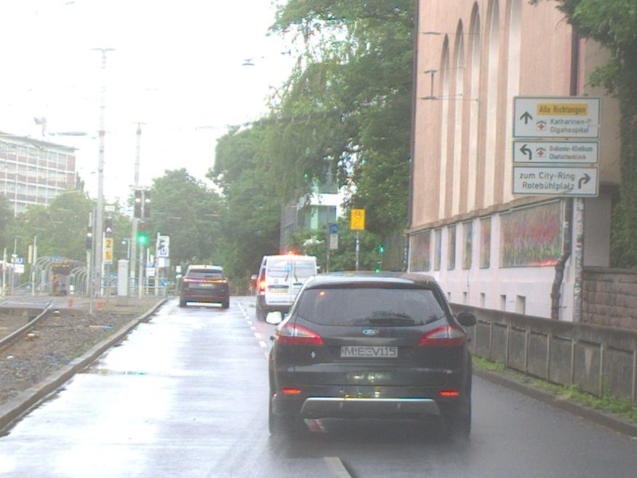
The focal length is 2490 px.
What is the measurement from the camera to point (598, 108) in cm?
4103

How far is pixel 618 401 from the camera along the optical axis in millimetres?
25702

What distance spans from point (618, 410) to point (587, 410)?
116 cm

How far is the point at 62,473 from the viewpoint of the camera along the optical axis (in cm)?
1736

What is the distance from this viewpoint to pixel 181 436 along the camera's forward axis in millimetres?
21090

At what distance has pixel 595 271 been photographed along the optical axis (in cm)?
4360

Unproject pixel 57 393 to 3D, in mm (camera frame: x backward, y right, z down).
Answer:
(-27118, -2844, 1676)

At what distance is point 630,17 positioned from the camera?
3657 cm

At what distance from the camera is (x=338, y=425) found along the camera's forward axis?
76.1ft

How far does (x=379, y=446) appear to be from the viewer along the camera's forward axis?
2091 centimetres

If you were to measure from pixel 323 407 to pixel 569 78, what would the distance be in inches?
1086

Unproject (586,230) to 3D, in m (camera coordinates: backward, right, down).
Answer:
(-45.02, 4.83, -0.16)

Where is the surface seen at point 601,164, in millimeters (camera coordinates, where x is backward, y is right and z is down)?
(-40968, 4624, -1210)

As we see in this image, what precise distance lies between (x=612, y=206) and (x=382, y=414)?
21549mm

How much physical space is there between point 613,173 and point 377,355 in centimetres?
2043

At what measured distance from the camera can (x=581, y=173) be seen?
41.1m
